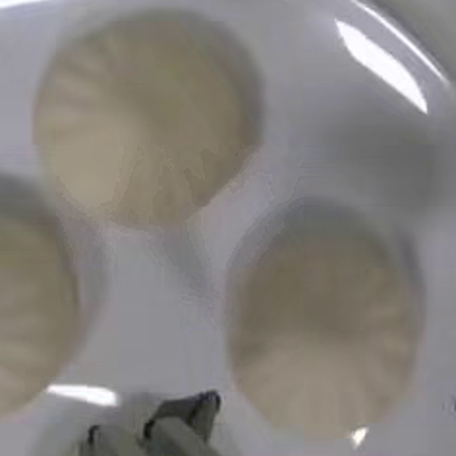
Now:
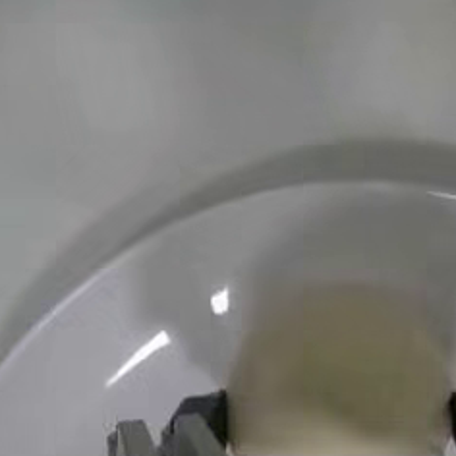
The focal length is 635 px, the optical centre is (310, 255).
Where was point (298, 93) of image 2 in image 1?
out of view
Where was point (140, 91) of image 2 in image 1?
out of view
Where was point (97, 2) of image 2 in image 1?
out of view
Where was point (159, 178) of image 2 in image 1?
out of view
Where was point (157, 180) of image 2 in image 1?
out of view
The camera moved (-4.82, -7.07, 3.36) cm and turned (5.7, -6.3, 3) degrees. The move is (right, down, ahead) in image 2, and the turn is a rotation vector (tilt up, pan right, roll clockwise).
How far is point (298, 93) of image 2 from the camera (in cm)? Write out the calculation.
Match in image 1: out of view, so can't triangulate
Depth by eye ≈ 25.4 cm
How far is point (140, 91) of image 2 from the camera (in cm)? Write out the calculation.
Match in image 1: out of view, so can't triangulate
Depth by eye ≈ 25.4 cm
